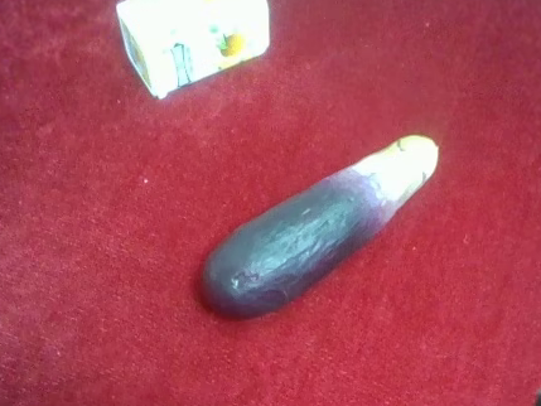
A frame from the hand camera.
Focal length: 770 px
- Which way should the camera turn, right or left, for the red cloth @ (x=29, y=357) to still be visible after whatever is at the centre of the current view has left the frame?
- Left.
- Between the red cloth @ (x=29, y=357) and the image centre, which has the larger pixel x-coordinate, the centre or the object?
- The centre.
